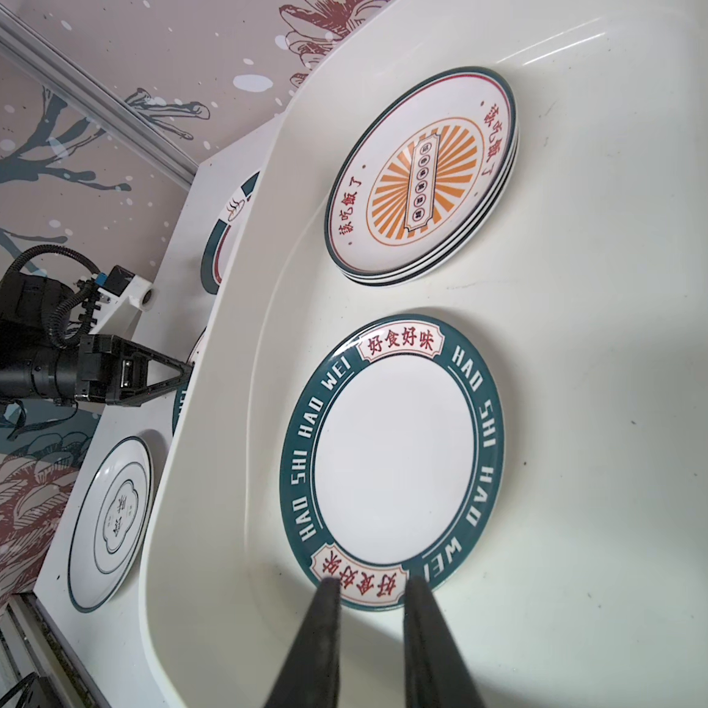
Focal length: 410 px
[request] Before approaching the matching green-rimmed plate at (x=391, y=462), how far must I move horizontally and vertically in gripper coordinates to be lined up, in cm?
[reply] Right by 1.6 cm, down by 9.2 cm.
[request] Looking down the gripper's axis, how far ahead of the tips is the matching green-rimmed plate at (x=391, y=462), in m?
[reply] Roughly 0.154 m.
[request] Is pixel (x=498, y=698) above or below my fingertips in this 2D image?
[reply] Below.
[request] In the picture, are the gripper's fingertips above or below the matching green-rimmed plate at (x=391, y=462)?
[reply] Below.
